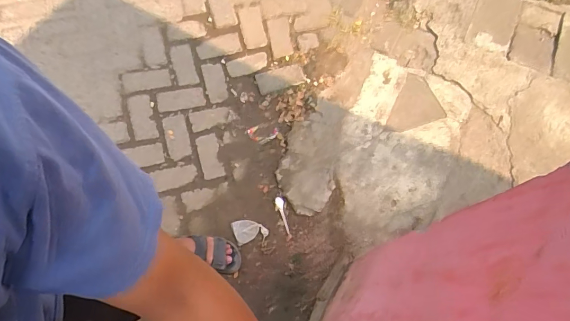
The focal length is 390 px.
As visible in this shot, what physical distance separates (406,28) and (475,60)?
0.33 m

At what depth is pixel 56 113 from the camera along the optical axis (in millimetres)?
223

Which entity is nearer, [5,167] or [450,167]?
[5,167]

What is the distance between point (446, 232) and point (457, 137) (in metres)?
1.04

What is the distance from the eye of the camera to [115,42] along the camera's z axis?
1.66 m

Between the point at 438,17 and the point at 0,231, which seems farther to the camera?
the point at 438,17

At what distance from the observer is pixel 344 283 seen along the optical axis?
118.5 centimetres

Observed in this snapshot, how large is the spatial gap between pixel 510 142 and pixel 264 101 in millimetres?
1002

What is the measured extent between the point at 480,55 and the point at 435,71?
211mm

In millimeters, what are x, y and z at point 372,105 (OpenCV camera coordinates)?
(368, -232, 1638)

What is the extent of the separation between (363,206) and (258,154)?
1.515ft

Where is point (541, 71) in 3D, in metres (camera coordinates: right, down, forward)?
(1.077, -0.375, 1.642)

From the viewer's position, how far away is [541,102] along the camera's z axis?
1.58m

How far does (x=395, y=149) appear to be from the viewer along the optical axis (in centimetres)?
152.7

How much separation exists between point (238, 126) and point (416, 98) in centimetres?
74.9

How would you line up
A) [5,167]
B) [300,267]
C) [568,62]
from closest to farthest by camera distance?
[5,167], [300,267], [568,62]

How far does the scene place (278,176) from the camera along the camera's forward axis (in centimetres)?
154.1

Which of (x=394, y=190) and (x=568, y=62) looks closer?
(x=394, y=190)

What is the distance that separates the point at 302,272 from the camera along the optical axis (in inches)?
55.15

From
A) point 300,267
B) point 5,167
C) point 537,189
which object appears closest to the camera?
point 5,167

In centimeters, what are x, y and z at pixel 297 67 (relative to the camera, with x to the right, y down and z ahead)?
(5.4, -40.4, 169.7)

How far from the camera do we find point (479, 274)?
44.6cm

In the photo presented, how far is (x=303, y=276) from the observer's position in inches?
54.68
